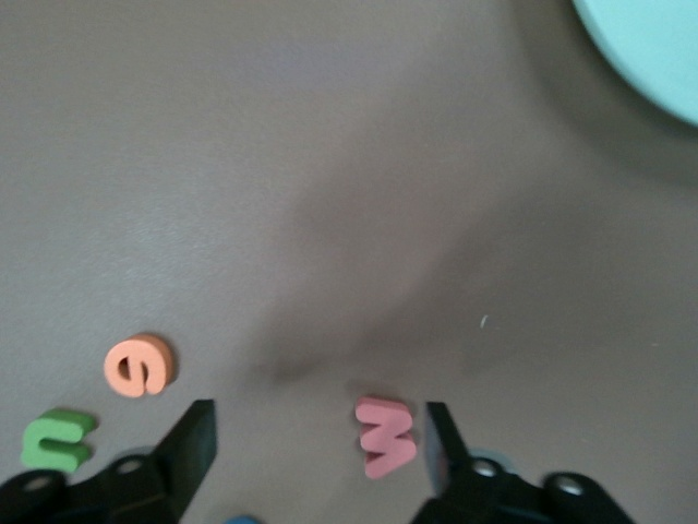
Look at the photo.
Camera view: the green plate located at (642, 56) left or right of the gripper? Right
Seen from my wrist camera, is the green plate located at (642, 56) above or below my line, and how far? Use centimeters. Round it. Up 14 centimeters
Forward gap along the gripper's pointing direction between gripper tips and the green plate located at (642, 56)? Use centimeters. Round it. 2 centimeters
